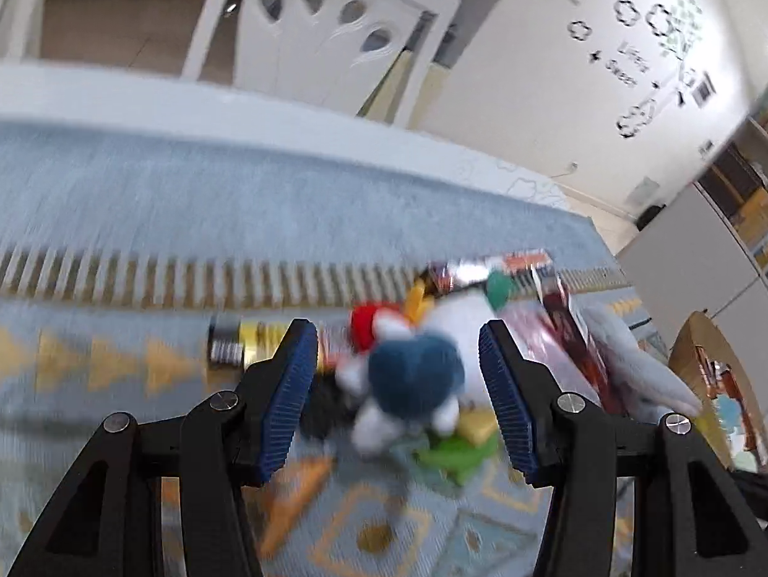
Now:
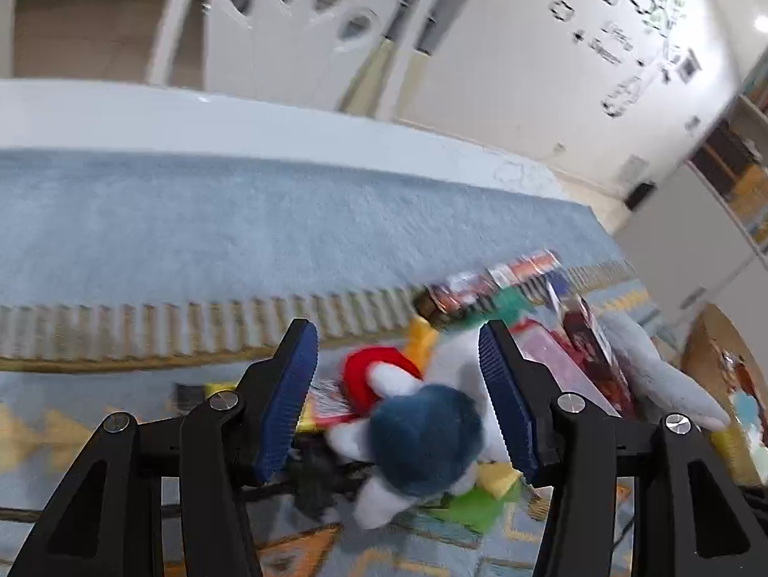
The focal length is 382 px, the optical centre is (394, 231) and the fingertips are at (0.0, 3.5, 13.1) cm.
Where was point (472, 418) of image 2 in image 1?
[457, 361]
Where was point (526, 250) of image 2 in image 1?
[523, 248]
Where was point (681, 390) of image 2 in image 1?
[655, 376]
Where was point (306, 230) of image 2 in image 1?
[324, 213]
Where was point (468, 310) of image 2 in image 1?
[461, 287]
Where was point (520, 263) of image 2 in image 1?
[514, 258]
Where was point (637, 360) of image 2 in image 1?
[615, 346]
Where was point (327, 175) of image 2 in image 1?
[346, 170]
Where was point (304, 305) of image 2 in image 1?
[321, 273]
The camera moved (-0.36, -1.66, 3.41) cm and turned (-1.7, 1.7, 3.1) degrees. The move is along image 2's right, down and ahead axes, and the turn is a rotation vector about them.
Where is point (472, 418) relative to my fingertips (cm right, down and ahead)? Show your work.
Same point in image 1: (457, 361)
Lens distortion: too large to triangulate
Depth by eye ~ 11.3 cm
Right of the camera ~ 2.6 cm
Down from the camera ~ 6.1 cm
From the fingertips = (right, down, depth) - fingertips = (2.6, 6.1, 11.3) - (0.0, 3.5, 13.1) = (2.6, 2.6, -1.8) cm
Between the fingers? no
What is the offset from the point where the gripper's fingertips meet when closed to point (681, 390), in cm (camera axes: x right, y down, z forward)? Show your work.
Same point in image 1: (655, 376)
Lens distortion: too large to triangulate
Depth by eye ~ 16.9 cm
Right of the camera ~ 17.5 cm
Down from the camera ~ 9.7 cm
From the fingertips = (right, down, depth) - fingertips = (17.5, 9.7, 16.9) - (0.0, 3.5, 13.1) = (17.5, 6.2, 3.8) cm
Between the fingers? no
